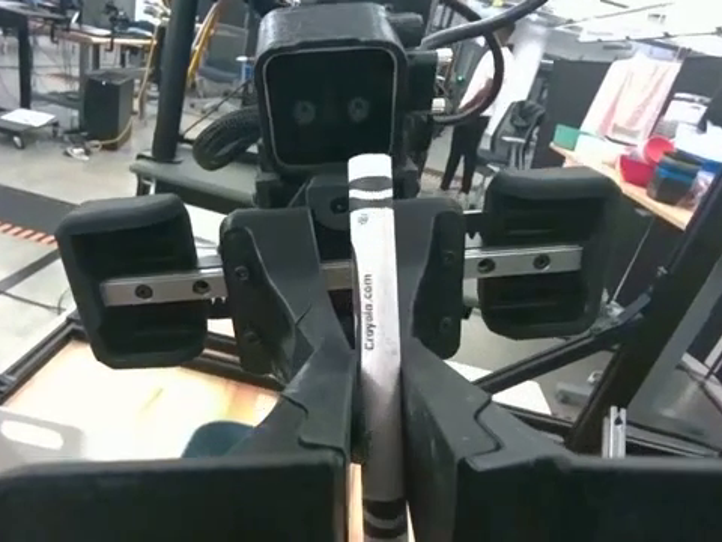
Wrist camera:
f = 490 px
**Question:** Which is nearest the camera out of the spot at column 106, row 268 and the spot at column 436, row 377?
**Answer:** the spot at column 436, row 377

**Question:** farther from camera: the spot at column 300, row 193 or the spot at column 376, row 217?
**Answer:** the spot at column 300, row 193

**Question:** Depth estimate for the spot at column 68, row 169, please. No need to be exact.
**Answer:** ~344 cm

